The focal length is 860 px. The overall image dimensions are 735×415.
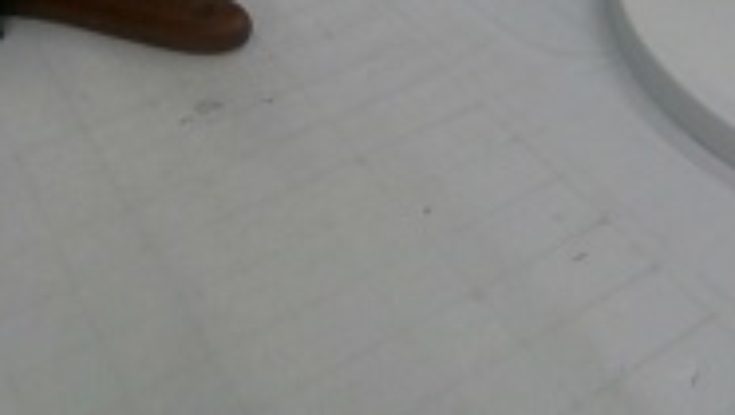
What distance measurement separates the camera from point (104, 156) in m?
0.27

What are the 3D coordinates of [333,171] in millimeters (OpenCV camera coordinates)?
(-11, -11, 264)

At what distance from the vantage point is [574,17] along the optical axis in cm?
31.8

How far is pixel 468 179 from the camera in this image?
26.3 centimetres

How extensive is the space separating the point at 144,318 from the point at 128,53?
0.11 metres

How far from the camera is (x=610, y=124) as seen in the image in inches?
11.01

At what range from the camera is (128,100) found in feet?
0.93

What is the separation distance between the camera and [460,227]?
250 millimetres

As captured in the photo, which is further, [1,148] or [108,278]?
[1,148]

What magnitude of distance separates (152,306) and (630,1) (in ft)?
0.64

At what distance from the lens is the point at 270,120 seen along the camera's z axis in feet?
0.91

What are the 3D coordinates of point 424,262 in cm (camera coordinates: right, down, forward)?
(1.5, 1.5, 24.2)

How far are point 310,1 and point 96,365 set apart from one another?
164 millimetres

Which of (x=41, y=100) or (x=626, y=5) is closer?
(x=41, y=100)

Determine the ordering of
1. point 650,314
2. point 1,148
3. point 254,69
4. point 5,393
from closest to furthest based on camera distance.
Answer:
point 5,393 < point 650,314 < point 1,148 < point 254,69

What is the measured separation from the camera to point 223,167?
264mm

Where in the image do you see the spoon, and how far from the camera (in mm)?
(124, 9), 297 mm
